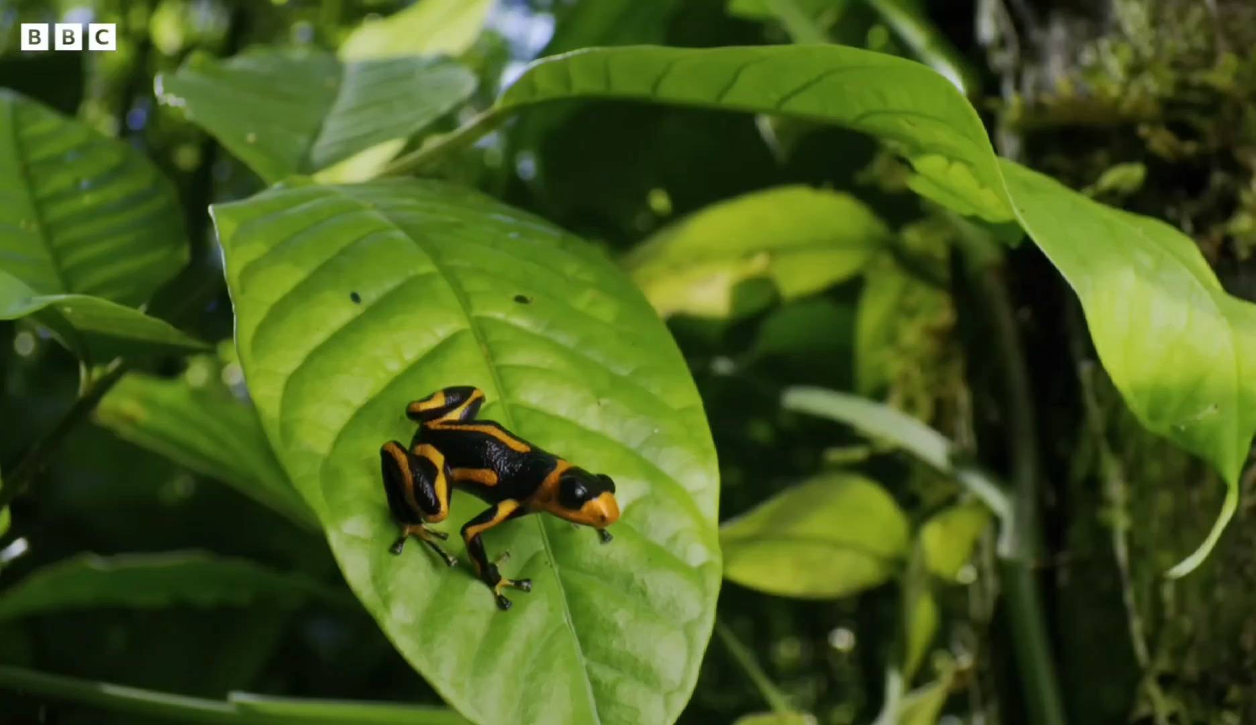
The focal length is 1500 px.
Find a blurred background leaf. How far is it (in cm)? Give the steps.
Pixel: (313, 105)
Opposite edges: (162, 102), (469, 94)
Size in the image = sqrt((469 - 162)^2 + (102 - 94)^2) = 307 px
Actual size: about 3.7 cm
Distance from the camera = focal length * actual size / size in the image = 1500 * 3.7 / 307 = 18.1 cm
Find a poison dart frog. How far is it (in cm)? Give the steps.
Pixel: (482, 476)
Opposite edges: (380, 451), (616, 519)
Size in the image = sqrt((616 - 380)^2 + (519 - 451)^2) = 246 px
Actual size: about 2.1 cm
Distance from the camera = focal length * actual size / size in the image = 1500 * 2.1 / 246 = 12.8 cm
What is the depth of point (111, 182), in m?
0.175
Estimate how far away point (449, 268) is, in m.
0.136
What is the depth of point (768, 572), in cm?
19.4
